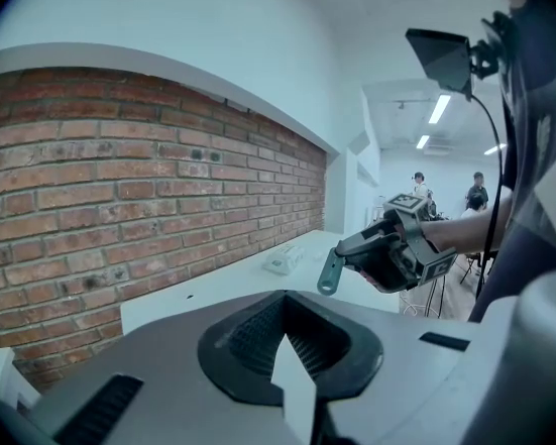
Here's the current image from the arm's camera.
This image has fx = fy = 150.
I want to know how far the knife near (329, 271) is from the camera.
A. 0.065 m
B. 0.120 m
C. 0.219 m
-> C
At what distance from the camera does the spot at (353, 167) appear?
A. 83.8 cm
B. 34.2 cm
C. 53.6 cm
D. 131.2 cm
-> D
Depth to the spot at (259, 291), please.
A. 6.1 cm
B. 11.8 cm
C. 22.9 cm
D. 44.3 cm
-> D
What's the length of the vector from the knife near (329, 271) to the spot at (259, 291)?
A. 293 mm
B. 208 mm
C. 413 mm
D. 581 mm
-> A
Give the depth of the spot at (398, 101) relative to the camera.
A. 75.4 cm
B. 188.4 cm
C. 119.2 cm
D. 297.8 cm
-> B
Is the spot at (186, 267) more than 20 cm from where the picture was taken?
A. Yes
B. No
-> A
